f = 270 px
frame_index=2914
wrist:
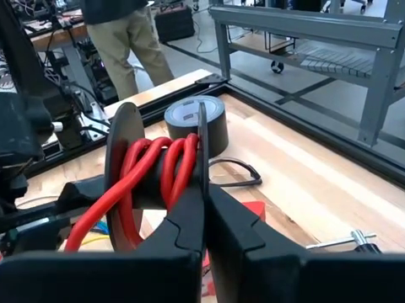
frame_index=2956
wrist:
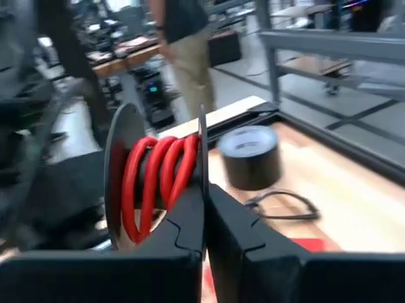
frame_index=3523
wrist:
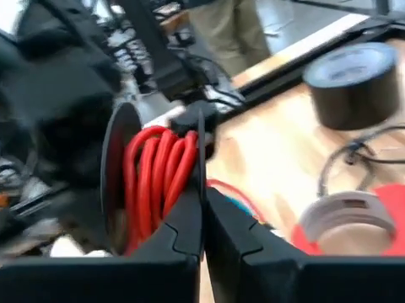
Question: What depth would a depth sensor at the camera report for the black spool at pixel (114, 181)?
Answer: ~10.1 cm

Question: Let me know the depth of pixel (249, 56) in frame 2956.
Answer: ~402.9 cm

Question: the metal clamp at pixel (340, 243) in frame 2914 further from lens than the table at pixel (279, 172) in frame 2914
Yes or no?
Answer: no

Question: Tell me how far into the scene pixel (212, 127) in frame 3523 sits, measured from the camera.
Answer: ~20.7 cm

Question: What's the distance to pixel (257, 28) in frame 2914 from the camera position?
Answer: ~160.1 cm

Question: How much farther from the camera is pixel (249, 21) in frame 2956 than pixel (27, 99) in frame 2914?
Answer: 487.2 cm

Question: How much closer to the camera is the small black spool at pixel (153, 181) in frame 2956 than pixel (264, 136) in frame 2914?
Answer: 39.6 cm

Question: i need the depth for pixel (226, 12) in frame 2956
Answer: ~472.0 cm

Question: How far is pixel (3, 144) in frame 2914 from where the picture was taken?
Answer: ~11.2 cm

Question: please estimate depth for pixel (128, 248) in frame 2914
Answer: ~11.0 cm

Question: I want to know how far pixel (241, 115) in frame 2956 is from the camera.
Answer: ~70.1 cm

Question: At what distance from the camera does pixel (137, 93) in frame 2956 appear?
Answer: ~244.4 cm

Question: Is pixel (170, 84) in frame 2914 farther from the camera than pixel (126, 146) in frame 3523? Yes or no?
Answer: yes

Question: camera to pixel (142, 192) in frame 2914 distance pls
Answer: ~11.3 cm

